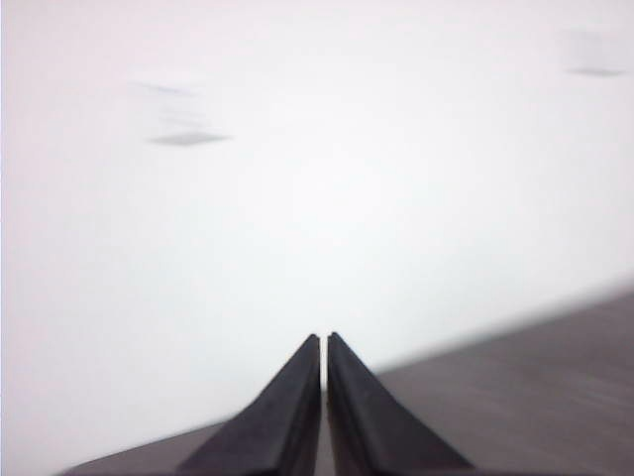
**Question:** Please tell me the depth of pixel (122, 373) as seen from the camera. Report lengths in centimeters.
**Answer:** Somewhere near 68.8 centimeters.

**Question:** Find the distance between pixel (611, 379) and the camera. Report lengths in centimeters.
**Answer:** About 71.1 centimeters.

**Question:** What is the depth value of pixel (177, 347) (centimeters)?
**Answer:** I'd estimate 70.8 centimeters.

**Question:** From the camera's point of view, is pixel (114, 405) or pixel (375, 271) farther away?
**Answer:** I think pixel (375, 271).

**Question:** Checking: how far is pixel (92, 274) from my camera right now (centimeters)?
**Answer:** The camera is 65.2 centimeters from pixel (92, 274).

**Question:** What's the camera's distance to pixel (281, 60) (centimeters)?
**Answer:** Its depth is about 69.3 centimeters.

